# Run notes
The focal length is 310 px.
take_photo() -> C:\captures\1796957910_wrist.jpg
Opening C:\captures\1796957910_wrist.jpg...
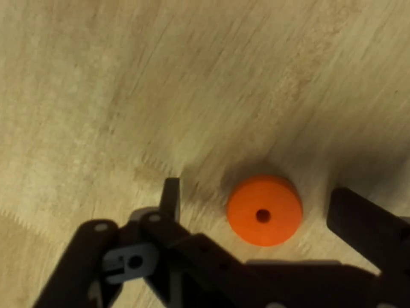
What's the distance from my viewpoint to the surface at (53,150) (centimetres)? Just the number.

17.6

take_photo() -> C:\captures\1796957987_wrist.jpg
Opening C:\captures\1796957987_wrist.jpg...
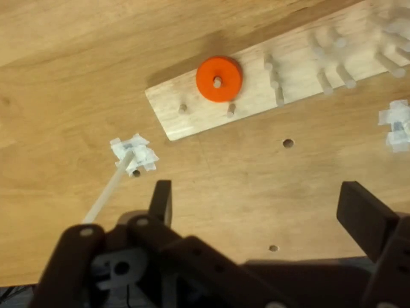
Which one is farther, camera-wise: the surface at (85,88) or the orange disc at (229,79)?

surface at (85,88)

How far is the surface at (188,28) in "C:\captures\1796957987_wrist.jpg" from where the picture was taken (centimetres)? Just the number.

25.5

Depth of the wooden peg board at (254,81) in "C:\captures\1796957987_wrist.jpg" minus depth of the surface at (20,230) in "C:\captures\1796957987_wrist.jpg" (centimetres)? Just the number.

-16.4

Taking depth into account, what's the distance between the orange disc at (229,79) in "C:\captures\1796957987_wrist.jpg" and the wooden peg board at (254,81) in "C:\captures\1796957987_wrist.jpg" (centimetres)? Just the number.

2.5

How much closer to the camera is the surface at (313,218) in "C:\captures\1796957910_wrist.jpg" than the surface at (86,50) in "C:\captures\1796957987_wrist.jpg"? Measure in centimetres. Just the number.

11.7

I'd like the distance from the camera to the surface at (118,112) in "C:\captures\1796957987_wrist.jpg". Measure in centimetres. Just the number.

30.4

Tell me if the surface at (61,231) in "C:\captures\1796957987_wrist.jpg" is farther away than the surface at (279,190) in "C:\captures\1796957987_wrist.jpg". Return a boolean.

true

